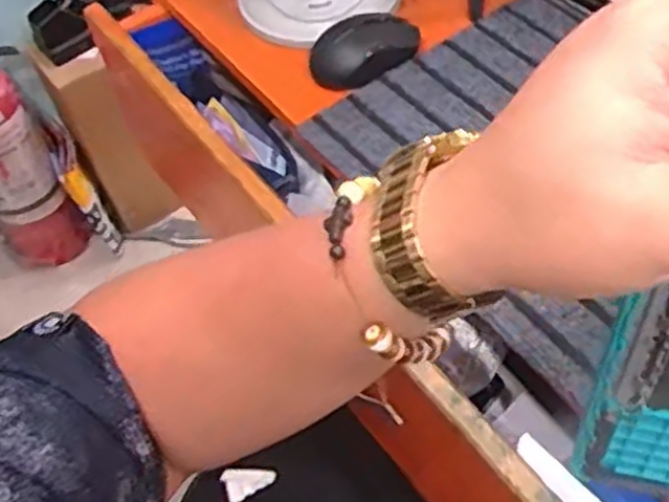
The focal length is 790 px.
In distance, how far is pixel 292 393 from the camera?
1.116ft

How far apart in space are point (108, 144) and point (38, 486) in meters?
1.231

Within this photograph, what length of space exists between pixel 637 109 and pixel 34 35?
141.6 cm

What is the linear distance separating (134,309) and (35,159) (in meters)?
1.212

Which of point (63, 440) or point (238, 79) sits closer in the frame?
point (63, 440)

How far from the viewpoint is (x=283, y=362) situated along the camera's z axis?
0.327 meters

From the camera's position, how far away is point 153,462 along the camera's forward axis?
37.4 cm

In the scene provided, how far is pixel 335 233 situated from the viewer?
0.289m

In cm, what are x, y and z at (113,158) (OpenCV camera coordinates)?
(-41.6, -17.4, 150.7)

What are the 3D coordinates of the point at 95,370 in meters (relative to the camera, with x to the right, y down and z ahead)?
(-0.109, 0.055, 0.368)

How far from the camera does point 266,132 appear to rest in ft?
2.721

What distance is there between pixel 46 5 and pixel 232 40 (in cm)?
74.4

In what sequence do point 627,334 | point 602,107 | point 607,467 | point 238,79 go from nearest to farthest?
1. point 602,107
2. point 627,334
3. point 607,467
4. point 238,79

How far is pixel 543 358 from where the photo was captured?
0.509 m

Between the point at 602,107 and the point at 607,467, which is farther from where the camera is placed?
the point at 607,467

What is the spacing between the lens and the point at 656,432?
382 millimetres

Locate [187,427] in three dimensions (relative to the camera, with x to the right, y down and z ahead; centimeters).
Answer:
(-6.7, 8.1, 36.8)

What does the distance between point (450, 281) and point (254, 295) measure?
92 millimetres

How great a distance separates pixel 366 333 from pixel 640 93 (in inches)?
5.16

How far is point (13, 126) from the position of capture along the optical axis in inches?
55.56

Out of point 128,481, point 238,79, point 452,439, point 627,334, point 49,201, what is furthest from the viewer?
point 49,201

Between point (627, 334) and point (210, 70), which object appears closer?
point (627, 334)

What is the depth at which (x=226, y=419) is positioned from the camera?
1.196ft
